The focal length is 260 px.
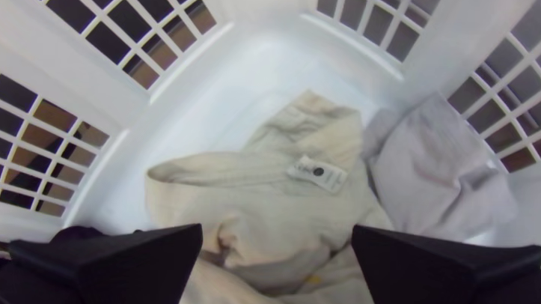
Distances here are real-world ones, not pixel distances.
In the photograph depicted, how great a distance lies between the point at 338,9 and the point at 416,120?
0.317 feet

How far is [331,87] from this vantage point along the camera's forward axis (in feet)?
0.650

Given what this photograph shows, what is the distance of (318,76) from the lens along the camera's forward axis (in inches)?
7.93

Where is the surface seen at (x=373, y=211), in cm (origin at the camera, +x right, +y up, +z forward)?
(6.3, -3.6, 14.5)

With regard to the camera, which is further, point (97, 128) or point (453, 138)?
point (97, 128)

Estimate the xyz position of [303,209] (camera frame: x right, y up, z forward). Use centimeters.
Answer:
(1.9, -3.2, 14.2)

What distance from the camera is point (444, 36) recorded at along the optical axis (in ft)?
0.383

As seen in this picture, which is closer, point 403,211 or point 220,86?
point 403,211

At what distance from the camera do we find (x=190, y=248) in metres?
0.096

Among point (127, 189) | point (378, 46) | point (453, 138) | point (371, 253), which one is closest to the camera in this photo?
point (371, 253)

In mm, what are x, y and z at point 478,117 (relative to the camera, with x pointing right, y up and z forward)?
(141, 26, 132)

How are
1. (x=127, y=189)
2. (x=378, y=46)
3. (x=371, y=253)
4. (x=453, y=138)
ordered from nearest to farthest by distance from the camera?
(x=371, y=253), (x=453, y=138), (x=378, y=46), (x=127, y=189)

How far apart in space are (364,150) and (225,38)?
0.143m

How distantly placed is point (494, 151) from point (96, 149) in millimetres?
305

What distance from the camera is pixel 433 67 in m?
0.139

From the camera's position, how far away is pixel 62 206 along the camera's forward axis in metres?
0.172

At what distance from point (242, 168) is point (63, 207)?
0.175 metres

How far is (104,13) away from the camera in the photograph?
0.122 m

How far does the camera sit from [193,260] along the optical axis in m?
0.098

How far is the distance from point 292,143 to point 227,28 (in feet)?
0.377

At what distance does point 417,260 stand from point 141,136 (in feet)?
0.693

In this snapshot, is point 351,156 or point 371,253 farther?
point 351,156

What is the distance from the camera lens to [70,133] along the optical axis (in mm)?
151
